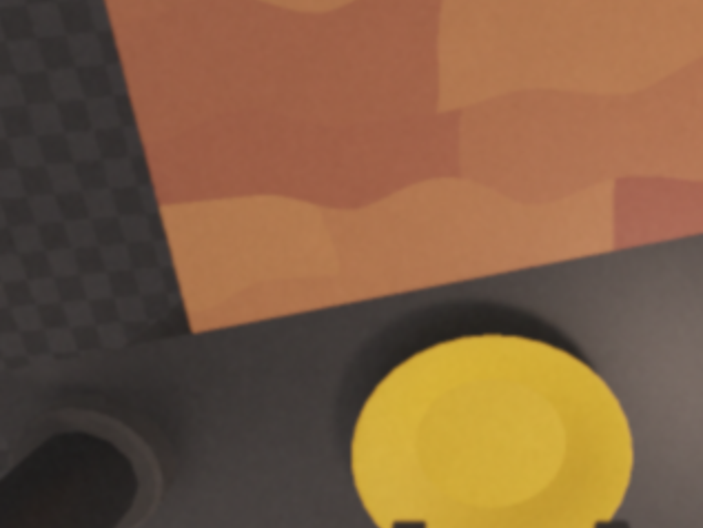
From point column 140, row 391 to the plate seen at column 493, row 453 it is 21.5 cm.
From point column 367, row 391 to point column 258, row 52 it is 19.5 cm.
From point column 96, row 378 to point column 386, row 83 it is 24.5 cm.
